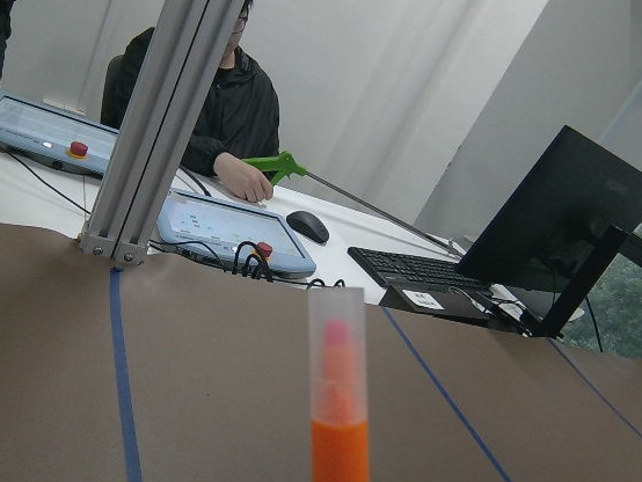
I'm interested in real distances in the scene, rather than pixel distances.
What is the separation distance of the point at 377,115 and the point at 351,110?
12.9cm

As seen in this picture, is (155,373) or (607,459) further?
(607,459)

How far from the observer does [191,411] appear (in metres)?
0.444

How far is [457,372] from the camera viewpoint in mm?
733

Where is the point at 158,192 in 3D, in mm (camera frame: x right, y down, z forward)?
(-169, -50, 554)

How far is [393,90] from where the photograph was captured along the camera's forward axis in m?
2.665

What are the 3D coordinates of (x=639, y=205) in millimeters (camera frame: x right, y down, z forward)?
(684, -76, 1180)

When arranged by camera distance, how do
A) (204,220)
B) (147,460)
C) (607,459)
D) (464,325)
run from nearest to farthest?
(147,460) < (607,459) < (464,325) < (204,220)

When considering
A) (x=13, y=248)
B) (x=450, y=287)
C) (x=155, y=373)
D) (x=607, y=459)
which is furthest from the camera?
(x=450, y=287)

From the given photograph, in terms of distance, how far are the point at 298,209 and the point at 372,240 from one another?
0.211 metres

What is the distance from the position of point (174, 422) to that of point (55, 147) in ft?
2.255

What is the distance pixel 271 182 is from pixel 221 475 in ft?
3.167

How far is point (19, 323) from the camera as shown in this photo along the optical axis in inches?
17.15

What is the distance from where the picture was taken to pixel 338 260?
117.5 centimetres

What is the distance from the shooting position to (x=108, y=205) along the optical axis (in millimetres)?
540

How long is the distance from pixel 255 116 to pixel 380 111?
124.6 centimetres

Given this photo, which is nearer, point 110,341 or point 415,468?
point 110,341

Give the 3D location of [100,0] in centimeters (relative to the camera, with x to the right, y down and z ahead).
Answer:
(-87.6, -95.5, 211.6)

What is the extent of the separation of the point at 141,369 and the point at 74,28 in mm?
2108

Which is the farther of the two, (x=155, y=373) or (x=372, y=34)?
(x=372, y=34)

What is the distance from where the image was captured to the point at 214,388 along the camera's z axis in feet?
1.578

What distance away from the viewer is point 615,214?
1.151 m

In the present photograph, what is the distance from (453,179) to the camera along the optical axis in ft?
7.915
